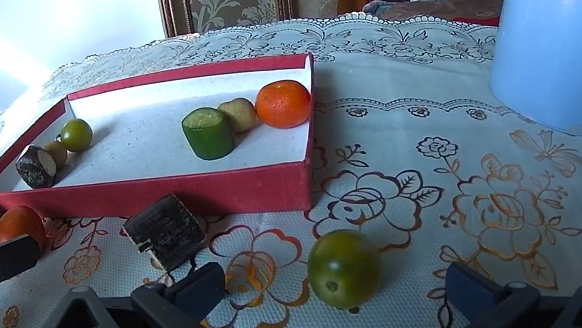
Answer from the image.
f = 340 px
Starting at the green tomato located at <344, 268> in the picture, which direction, left or right, leads horizontally to the pale blue kettle?

Right

If the pale blue kettle and the green tomato located at <344, 268> swapped places, would the pale blue kettle end up farther right in the picture?

No

With one ping from a sonar on the camera, would it pick up the echo off the green tomato located at <344, 268> after the one off the pale blue kettle?

No

Turn the image a quarter turn anticlockwise: which of the pale blue kettle or the green tomato located at <344, 268> is then nearer the right-hand edge?

The green tomato

